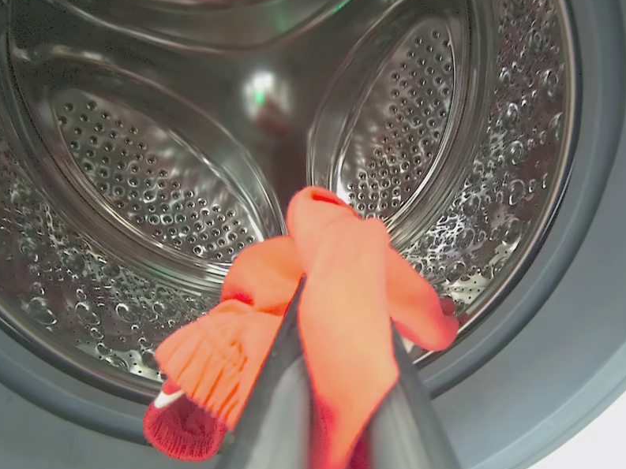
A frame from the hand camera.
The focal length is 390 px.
Query: Estimate the distance from the camera to the spot at (90, 419).
Result: Roughly 20.5 cm from the viewpoint.
Query: Find the distance between the spot at (556, 326) and the camera.
Result: Approximately 15.8 cm.
Query: If I'm looking through this camera, how far away is the spot at (455, 420)?
Result: 18.3 cm or so.
Query: What's the 3D distance the spot at (15, 329) to the spot at (90, 419)?
Result: Looks like 6.6 cm.
